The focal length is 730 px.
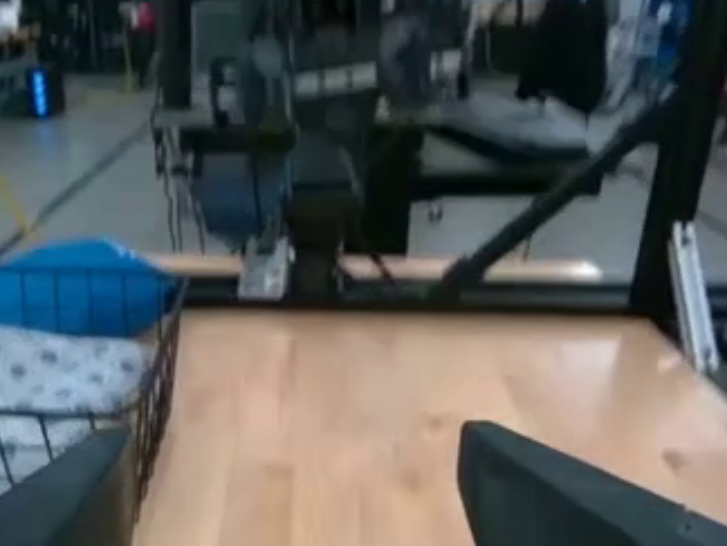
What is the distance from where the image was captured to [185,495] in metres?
0.498

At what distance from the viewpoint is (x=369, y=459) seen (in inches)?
21.97

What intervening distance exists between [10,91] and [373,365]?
5.043m

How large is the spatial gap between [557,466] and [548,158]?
1142 millimetres

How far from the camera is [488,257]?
819 millimetres

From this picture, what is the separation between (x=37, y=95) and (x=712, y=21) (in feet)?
16.558

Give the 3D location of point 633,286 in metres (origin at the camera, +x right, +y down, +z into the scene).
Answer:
(0.282, 0.016, 0.839)

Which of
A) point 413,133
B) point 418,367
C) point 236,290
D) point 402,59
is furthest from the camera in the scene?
point 413,133

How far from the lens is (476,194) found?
122.2cm

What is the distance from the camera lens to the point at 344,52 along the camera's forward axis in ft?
1.751

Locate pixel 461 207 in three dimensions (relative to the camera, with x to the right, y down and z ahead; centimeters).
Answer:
(15.5, -10.7, 127.5)

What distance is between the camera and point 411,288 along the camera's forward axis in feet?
2.707

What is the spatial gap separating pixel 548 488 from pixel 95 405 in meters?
0.449

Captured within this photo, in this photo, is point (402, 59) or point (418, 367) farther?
point (418, 367)

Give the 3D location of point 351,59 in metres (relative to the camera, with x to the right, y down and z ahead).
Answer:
(-0.012, -0.151, 0.533)

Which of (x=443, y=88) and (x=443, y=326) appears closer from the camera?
(x=443, y=88)

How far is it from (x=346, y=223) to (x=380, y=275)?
93 millimetres

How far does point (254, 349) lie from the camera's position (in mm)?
715

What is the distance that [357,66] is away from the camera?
0.533 m

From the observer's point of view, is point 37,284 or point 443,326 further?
point 443,326

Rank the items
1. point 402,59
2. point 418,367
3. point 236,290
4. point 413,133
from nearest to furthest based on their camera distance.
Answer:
1. point 402,59
2. point 418,367
3. point 236,290
4. point 413,133

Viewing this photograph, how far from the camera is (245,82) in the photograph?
50.7 cm

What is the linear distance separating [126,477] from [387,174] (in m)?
1.143
